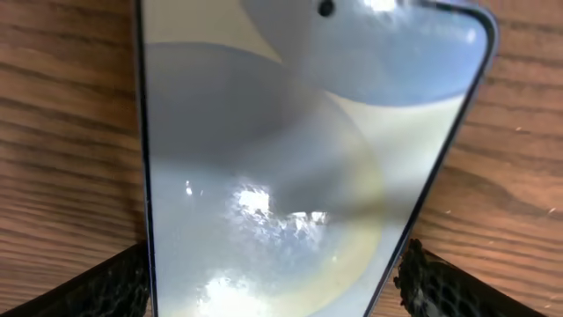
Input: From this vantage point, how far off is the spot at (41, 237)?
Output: The spot at (41, 237) sits about 0.091 meters away.
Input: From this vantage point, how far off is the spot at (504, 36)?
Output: The spot at (504, 36) sits about 0.068 meters away.
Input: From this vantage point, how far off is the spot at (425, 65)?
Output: The spot at (425, 65) sits about 0.067 meters away.
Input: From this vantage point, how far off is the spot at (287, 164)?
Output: The spot at (287, 164) sits about 0.075 meters away.
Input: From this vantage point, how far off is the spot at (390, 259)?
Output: The spot at (390, 259) sits about 0.092 meters away.
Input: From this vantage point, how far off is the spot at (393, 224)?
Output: The spot at (393, 224) sits about 0.086 meters away.
